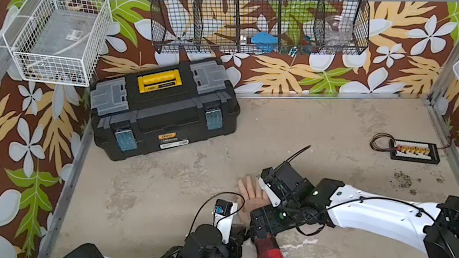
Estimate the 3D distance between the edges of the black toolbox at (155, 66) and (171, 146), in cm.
24.4
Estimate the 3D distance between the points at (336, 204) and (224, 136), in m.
0.58
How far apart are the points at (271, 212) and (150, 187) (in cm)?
40.2
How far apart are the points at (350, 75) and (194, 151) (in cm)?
58.7
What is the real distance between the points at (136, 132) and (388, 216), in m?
0.69
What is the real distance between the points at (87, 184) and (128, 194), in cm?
13.2
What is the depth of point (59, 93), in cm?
102.7
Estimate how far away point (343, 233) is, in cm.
92.6
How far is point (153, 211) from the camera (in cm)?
97.8
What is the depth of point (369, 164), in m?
1.07
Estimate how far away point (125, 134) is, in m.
0.96
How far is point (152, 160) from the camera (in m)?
1.07
